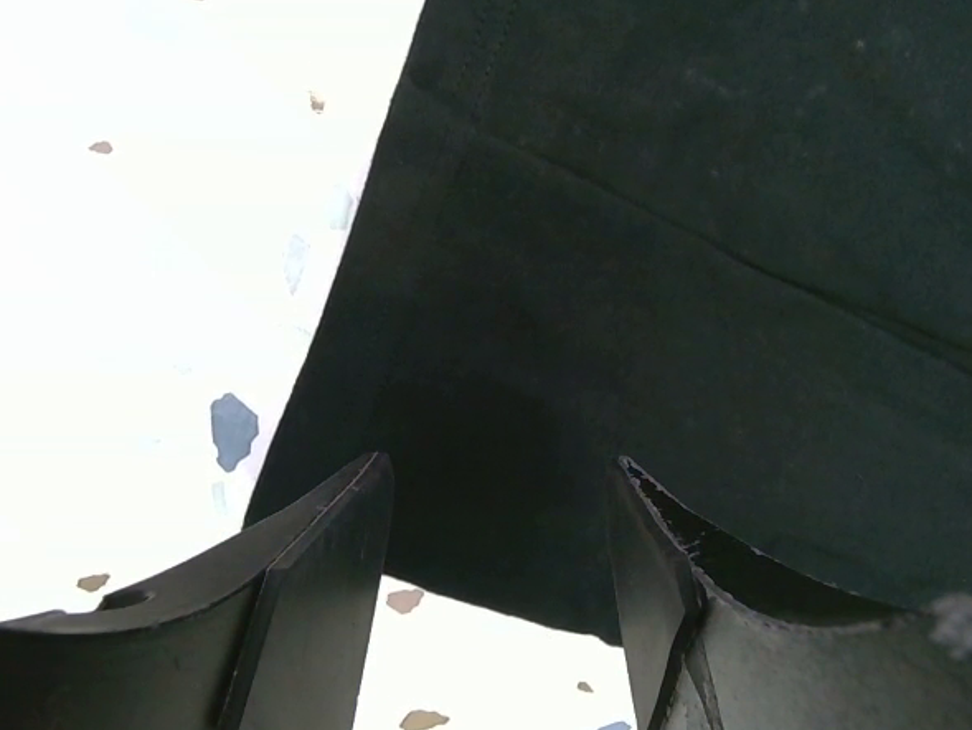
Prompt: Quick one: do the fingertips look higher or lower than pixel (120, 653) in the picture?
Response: higher

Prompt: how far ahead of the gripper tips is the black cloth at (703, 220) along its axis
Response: about 2.4 in

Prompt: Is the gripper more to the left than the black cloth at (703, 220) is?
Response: yep

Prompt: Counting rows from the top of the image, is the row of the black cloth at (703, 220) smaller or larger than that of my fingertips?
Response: smaller

